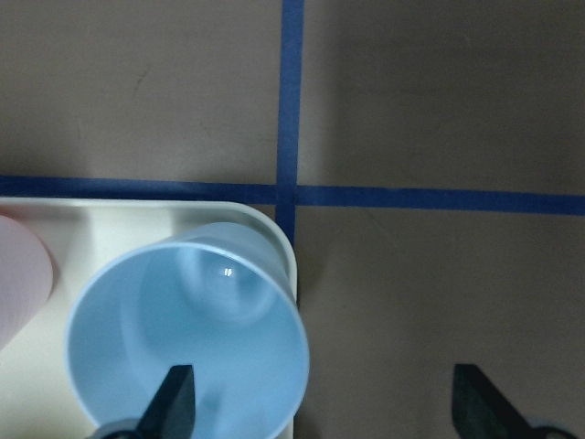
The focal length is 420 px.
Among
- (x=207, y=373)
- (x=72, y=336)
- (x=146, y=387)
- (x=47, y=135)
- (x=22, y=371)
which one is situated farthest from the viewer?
(x=22, y=371)

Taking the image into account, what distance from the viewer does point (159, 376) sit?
168 millimetres

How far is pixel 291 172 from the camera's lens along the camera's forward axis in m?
0.205

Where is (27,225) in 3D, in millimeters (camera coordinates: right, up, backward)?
(-130, -2, -206)

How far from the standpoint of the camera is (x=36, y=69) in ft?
0.640

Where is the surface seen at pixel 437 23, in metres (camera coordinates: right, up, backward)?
(0.064, 0.089, -0.191)

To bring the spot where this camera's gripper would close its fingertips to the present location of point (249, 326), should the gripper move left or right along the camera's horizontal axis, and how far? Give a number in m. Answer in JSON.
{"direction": "left", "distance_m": 0.035}

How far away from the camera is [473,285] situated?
216mm

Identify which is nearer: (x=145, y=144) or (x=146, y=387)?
(x=146, y=387)

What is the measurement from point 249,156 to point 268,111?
2.3 centimetres

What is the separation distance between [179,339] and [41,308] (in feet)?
0.256

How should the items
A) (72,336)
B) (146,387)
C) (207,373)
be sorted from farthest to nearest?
(207,373) > (146,387) > (72,336)

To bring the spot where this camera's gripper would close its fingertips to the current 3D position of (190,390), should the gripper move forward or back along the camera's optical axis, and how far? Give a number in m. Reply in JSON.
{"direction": "back", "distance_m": 0.018}

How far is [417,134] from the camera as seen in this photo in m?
0.201

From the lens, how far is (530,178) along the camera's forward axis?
20.5cm

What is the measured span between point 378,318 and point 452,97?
0.376 ft

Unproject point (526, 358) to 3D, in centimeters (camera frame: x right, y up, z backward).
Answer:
(12.3, -7.3, -22.5)

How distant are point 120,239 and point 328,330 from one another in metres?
0.115

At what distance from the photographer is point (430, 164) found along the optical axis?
204 millimetres

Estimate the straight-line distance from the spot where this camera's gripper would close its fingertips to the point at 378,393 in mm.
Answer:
84

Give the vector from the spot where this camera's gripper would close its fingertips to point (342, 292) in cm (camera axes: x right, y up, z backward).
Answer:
(1.2, 2.1, -5.7)

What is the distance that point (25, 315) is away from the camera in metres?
0.187

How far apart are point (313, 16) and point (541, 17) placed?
10.3cm

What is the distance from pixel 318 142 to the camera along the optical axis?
20.2 cm

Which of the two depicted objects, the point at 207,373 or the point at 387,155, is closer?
the point at 207,373

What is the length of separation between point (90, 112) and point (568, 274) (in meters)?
0.248
